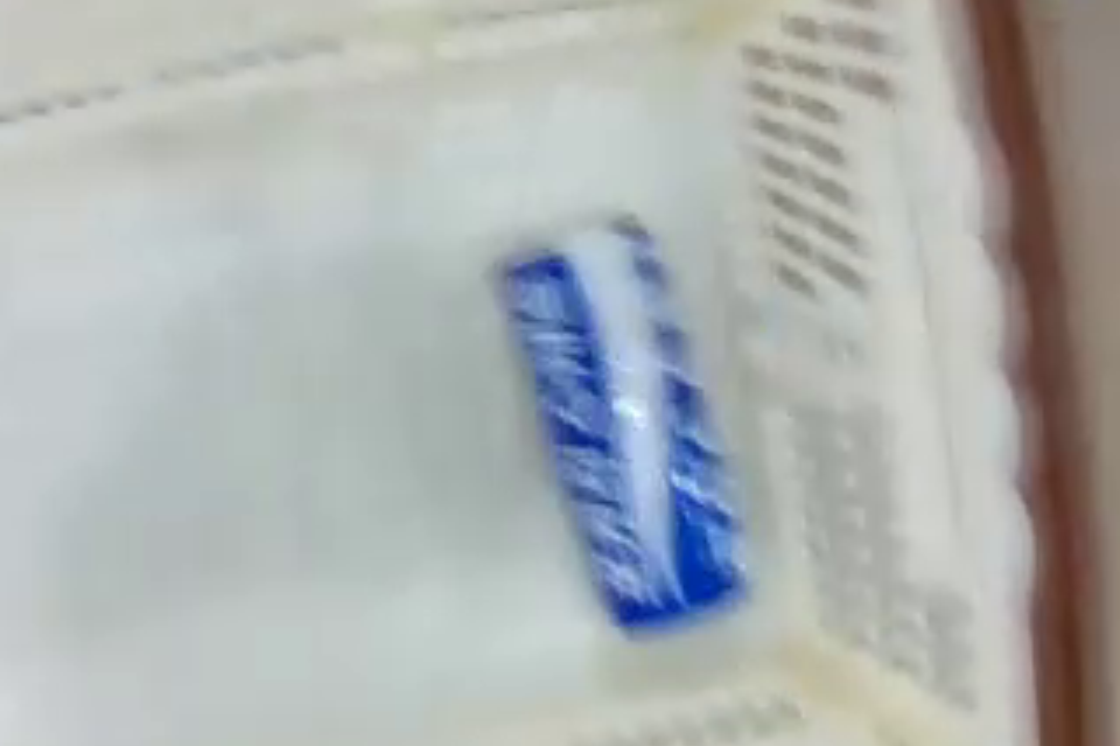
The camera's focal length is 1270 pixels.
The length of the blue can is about 13.7cm.
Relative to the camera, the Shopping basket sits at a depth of 24.2cm.
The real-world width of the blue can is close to 5.7cm.
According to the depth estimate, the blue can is 42.1cm from the camera.
